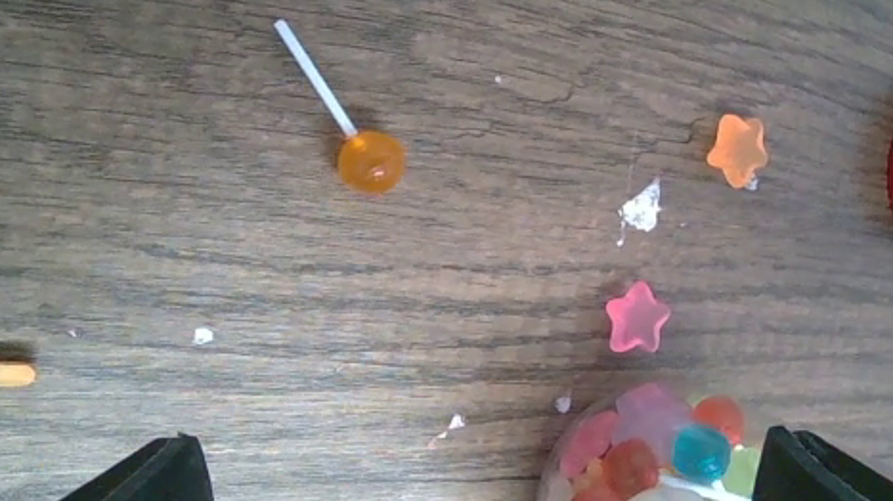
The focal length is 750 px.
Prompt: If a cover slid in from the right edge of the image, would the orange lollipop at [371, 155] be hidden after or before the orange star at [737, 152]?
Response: after

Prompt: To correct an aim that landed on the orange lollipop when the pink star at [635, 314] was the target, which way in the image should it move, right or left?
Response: right

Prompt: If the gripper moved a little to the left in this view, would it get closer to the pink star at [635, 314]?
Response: no

